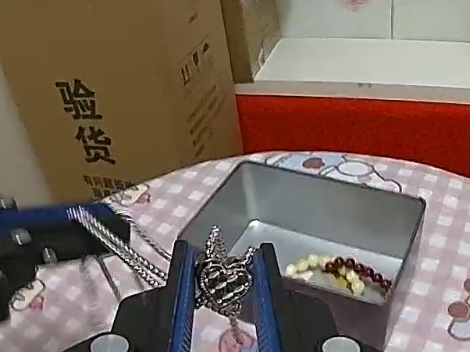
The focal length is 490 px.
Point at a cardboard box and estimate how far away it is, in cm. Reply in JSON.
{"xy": [111, 38], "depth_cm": 88.9}
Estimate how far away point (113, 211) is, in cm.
19.4
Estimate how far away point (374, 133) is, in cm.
120.6
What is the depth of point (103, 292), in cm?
36.1
